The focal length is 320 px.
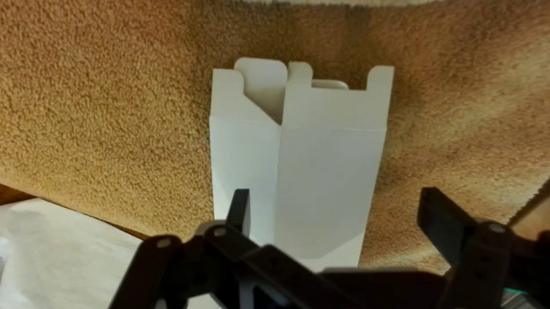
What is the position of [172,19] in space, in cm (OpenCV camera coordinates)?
(-5.2, -6.7, 15.4)

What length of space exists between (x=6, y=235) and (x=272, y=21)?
21.2 cm

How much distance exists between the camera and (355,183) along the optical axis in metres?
0.17

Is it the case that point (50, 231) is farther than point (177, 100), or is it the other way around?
point (50, 231)

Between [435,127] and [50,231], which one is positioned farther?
[50,231]

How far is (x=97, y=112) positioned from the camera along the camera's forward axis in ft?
0.56

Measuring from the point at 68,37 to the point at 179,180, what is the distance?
9.3 centimetres

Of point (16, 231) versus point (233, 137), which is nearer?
point (233, 137)

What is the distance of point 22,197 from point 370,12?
23.4 cm

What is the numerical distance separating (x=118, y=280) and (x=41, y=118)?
4.95 inches

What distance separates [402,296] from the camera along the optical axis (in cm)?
8.6

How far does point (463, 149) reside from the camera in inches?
7.38

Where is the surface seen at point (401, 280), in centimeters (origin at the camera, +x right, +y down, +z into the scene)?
(3.6, 3.6, 9.2)

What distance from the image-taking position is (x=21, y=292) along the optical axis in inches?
8.49

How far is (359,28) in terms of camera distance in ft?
0.52

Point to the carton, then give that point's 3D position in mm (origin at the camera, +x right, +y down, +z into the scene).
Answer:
[326,172], at (26, 8, 166)

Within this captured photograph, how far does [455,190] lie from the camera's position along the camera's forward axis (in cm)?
19.9

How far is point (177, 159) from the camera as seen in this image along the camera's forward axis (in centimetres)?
18.5
